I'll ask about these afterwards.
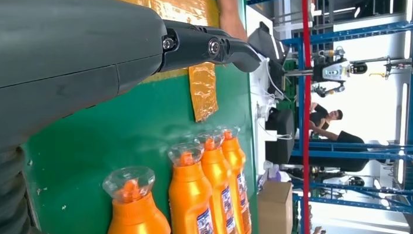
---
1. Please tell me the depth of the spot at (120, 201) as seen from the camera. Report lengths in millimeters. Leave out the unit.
309
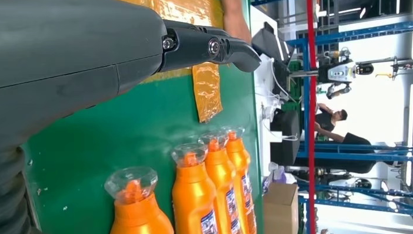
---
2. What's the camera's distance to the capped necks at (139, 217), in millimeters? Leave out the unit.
304
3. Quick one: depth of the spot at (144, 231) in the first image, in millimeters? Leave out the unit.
311
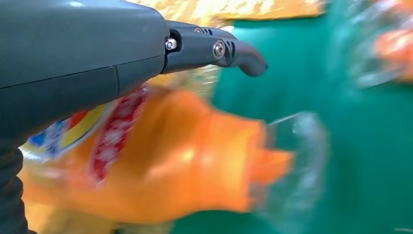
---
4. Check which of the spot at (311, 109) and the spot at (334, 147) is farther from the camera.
spot at (311, 109)
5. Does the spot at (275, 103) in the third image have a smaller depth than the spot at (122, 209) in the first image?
yes
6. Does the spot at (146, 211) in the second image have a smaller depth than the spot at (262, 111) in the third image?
no
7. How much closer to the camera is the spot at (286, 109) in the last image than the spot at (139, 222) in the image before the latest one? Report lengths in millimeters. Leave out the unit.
84
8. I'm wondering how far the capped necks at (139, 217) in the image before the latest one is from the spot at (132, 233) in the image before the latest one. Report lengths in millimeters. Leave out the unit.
20
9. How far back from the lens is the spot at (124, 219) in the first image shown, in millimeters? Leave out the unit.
307
